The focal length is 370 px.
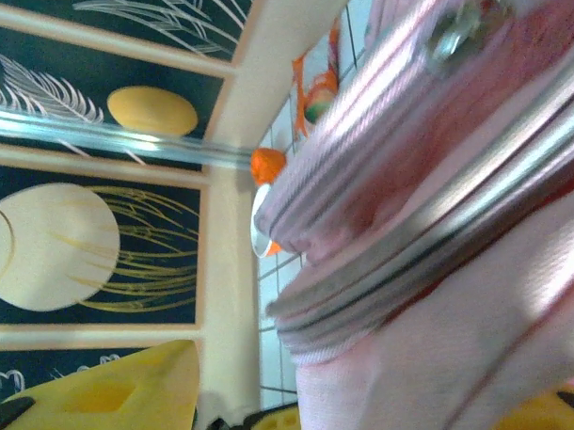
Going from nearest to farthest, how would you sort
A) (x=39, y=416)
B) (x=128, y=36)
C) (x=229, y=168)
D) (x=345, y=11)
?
(x=39, y=416) < (x=345, y=11) < (x=128, y=36) < (x=229, y=168)

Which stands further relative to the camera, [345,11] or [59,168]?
[59,168]

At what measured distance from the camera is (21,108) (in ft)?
2.400

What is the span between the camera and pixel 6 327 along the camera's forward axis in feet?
2.088

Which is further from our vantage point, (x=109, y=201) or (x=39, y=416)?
(x=109, y=201)

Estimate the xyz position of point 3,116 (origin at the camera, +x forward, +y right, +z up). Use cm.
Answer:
(72.5, -56.3, 19.6)

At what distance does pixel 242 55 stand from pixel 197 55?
0.255 ft

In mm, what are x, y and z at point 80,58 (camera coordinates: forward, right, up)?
(628, -353, 267)

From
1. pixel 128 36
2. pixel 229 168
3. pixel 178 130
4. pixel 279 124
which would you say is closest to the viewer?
pixel 128 36

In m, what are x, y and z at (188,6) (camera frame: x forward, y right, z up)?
(0.551, -0.146, 0.311)

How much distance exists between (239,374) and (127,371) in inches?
29.26

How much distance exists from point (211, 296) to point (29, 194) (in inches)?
16.38

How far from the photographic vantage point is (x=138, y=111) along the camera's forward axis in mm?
766

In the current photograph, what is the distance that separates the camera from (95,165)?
2.604ft

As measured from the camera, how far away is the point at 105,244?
2.453 feet

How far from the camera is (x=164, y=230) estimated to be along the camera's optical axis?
0.804 metres

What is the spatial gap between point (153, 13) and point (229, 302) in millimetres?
553

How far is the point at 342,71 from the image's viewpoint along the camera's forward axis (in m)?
0.506

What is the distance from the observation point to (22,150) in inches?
29.30

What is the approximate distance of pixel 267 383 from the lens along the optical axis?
2.138 ft

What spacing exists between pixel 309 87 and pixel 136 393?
51.2 centimetres

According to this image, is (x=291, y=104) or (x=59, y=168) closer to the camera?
(x=291, y=104)

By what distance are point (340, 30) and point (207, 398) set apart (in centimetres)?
68.7
